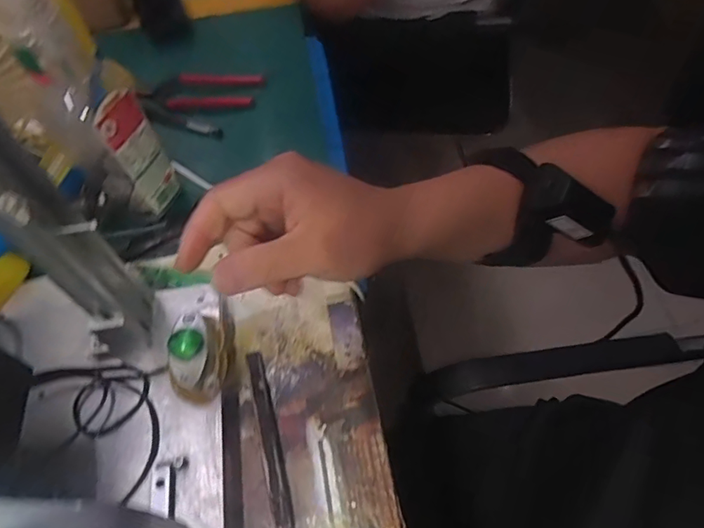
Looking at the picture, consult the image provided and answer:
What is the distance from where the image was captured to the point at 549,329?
3.355 feet

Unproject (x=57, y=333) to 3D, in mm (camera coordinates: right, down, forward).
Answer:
(-227, 54, 413)

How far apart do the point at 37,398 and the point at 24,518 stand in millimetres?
244

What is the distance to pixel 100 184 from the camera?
0.457 meters

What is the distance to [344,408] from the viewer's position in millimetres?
369

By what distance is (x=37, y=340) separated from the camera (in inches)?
16.17

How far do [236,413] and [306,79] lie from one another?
352mm

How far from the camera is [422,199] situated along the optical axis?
0.335 meters

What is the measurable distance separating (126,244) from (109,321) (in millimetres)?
118

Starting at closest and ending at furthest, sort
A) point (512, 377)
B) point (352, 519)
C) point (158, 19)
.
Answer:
point (352, 519) < point (512, 377) < point (158, 19)

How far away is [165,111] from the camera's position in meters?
0.567

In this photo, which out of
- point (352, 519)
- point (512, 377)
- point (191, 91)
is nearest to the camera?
point (352, 519)

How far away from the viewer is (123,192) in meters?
0.452

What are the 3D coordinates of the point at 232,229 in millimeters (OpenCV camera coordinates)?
(-69, -20, 304)

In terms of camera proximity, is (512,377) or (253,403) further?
(512,377)

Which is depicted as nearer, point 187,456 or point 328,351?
point 187,456

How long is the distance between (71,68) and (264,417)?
28.7cm

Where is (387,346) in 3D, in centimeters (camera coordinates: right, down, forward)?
(7.6, 17.4, 107.3)

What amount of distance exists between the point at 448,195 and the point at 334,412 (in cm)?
17.3

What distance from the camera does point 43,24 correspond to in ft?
1.153

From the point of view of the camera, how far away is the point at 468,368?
53.0 centimetres

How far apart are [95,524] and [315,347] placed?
221 mm

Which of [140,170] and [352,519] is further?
[140,170]
